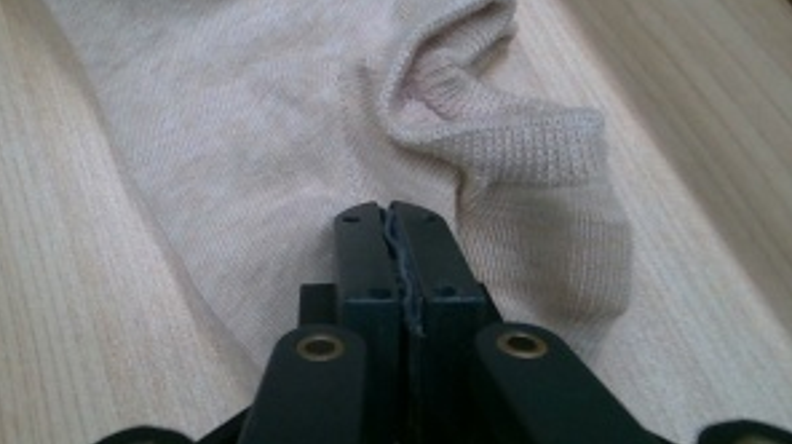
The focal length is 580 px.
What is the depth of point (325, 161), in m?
0.11
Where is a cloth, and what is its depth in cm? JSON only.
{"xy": [284, 17], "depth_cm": 12.1}
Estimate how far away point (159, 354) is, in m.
0.11
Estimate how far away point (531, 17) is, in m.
0.13
